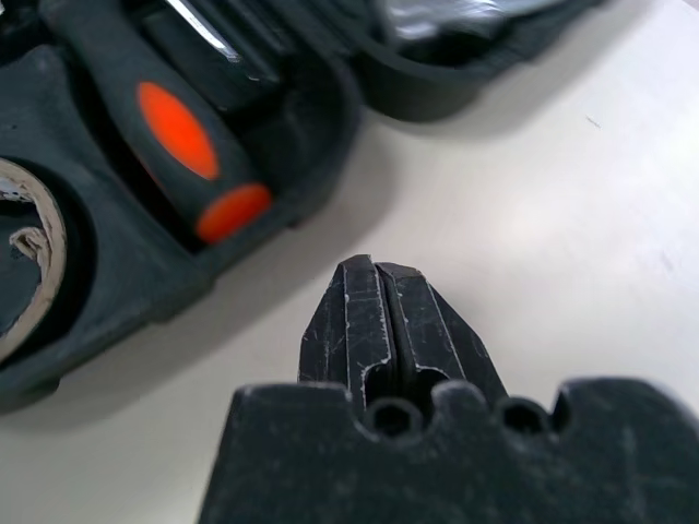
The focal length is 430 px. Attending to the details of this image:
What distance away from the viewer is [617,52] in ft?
0.48

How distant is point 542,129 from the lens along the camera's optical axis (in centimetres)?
13.6

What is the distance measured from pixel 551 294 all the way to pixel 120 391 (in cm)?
11.6

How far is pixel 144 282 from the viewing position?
97 mm

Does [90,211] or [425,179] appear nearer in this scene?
[90,211]

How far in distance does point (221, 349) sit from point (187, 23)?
0.10 meters

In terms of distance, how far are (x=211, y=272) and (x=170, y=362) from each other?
3.1cm

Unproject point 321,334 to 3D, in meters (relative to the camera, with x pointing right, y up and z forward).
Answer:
(-0.004, -0.013, 0.078)

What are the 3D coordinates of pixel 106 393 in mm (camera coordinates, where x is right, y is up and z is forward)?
(-59, -33, 107)

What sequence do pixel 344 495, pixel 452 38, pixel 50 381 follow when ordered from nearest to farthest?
pixel 344 495, pixel 50 381, pixel 452 38

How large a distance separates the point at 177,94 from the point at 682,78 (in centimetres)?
16.1

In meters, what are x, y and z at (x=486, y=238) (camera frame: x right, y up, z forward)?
(0.041, 0.006, 0.125)

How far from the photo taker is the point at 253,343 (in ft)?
0.36

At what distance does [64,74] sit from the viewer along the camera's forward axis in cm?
11.5

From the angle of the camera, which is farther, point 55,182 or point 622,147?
point 622,147

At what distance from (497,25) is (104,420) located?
0.15 metres

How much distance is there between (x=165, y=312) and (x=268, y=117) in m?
0.07

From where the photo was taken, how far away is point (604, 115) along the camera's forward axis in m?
0.14

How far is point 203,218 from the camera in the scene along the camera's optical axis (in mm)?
106

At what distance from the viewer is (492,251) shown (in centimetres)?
12.4

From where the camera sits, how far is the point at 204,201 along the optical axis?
0.348 ft

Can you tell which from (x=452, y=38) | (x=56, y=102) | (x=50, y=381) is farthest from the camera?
(x=452, y=38)

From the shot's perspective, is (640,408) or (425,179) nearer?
(640,408)
